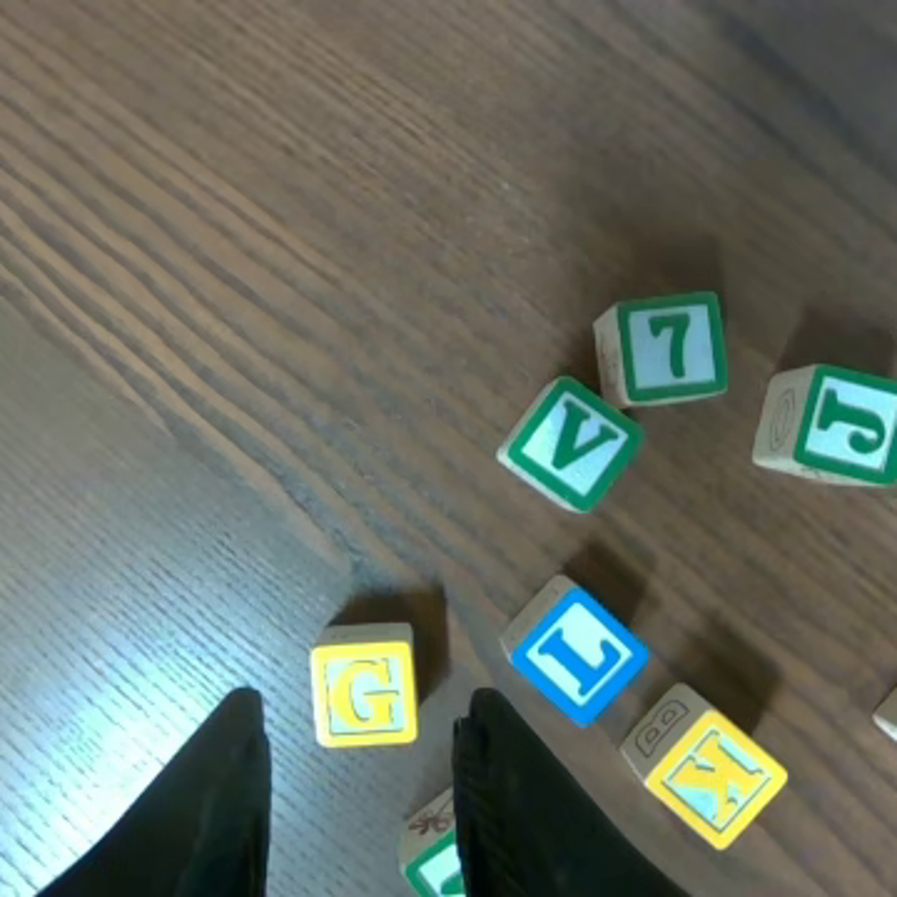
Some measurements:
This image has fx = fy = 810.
Input: gap between jaw tips and the green-lettered cube near (574, 444)?
A) 16 centimeters
B) 7 centimeters
Output: A)
Input: Identify whether the blue-edged block near (579, 656) is left or right of the gripper in the image.
A) left
B) right
Output: B)
Input: Along the gripper's axis, how far is the yellow-faced cube near (362, 656) ahead of the jaws?
A) 12 centimeters
B) 24 centimeters
Output: A)
Input: In gripper-forward terms, how far away is the blue-edged block near (579, 656) from the tips?
A) 4 centimeters
B) 11 centimeters
C) 3 centimeters
D) 7 centimeters
Output: B)
